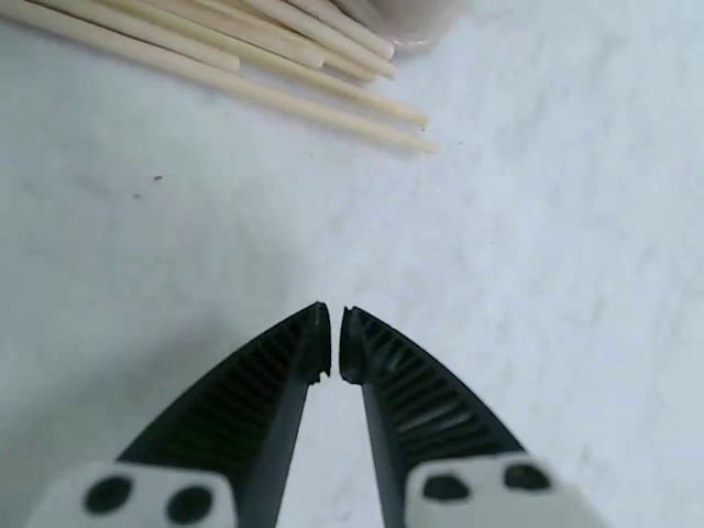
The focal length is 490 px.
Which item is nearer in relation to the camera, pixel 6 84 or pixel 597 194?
pixel 6 84

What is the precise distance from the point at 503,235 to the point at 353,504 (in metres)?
0.107

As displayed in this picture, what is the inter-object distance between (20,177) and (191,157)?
4.4cm

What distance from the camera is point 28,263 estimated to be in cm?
13.0

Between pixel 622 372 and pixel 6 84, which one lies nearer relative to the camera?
pixel 6 84

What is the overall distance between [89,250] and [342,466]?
98 millimetres

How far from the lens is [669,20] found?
0.238m

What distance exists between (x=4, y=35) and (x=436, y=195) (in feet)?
0.458

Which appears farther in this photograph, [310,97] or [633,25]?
[633,25]

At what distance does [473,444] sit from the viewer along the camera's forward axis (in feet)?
0.291

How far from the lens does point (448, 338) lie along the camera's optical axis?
17.6cm

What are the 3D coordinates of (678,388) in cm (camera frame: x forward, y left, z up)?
(20.7, -13.1, -5.2)

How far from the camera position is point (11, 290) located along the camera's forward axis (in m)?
0.127

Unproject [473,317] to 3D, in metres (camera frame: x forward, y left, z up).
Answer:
(0.180, -0.040, -0.019)

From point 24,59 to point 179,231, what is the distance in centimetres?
6.4

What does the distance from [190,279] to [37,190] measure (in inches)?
1.80

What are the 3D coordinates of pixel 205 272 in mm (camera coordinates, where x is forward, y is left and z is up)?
(144, 46, -2)

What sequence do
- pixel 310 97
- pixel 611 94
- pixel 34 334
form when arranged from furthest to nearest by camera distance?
pixel 611 94 → pixel 310 97 → pixel 34 334

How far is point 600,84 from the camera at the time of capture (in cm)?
21.5

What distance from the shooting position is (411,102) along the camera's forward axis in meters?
0.184

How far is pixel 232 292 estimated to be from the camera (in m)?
0.146

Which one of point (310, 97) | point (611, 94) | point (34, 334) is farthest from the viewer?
point (611, 94)

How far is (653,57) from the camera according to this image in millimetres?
229
